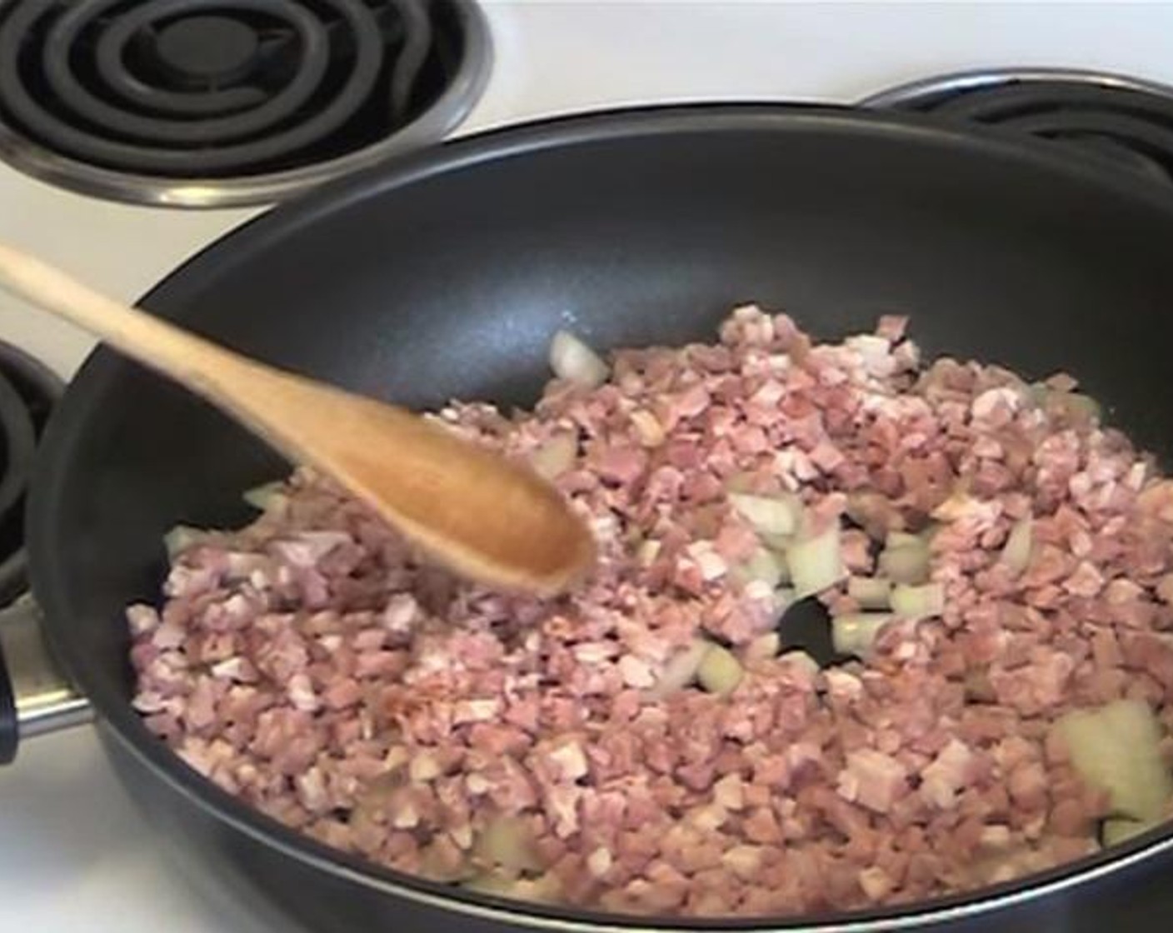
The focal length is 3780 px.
camera depth of the chopped onion @ (768, 511): 91 cm
